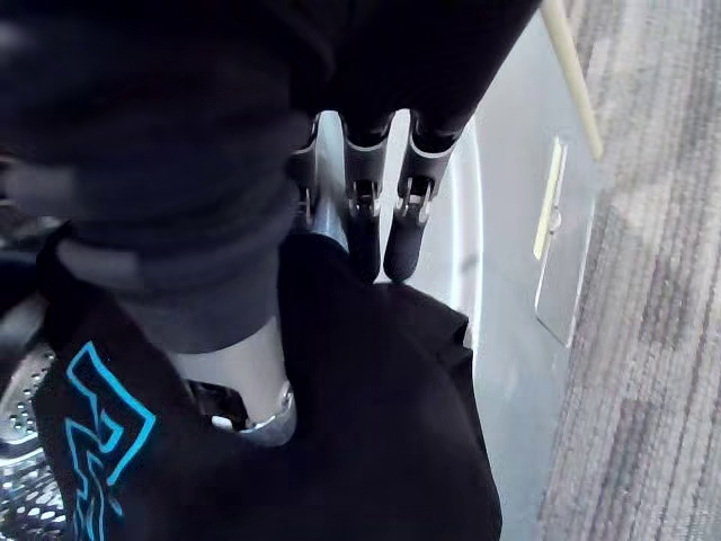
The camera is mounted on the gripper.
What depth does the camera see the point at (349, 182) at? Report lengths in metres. 0.117 metres.
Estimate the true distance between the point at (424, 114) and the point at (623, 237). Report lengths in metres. 0.344 metres.
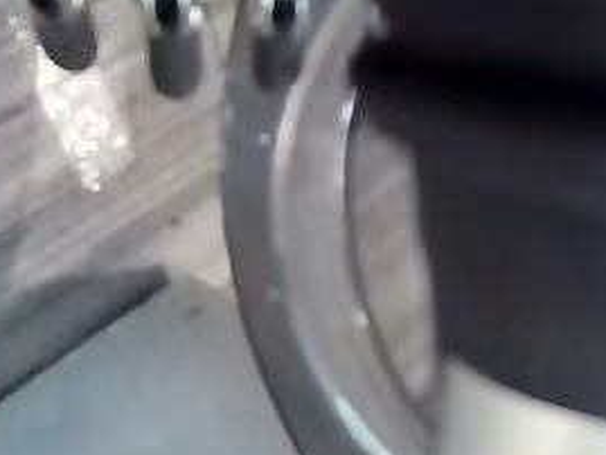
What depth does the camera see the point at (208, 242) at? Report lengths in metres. 0.688 metres.
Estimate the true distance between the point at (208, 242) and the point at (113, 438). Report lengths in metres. 0.246 metres.
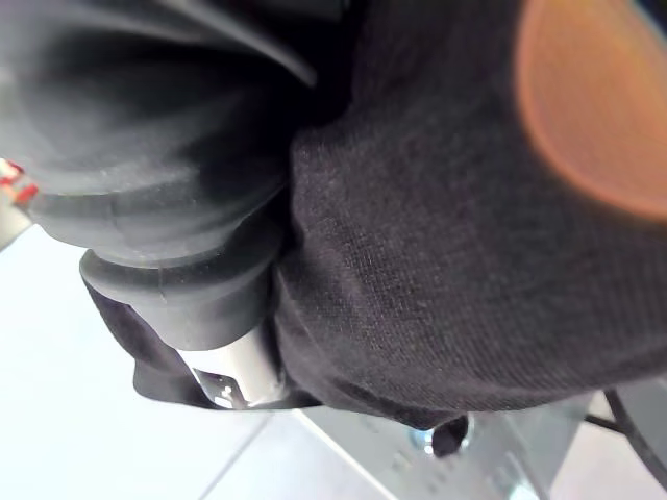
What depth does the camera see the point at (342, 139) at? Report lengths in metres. 0.051 metres.
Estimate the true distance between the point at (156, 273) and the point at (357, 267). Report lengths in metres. 0.039 metres.
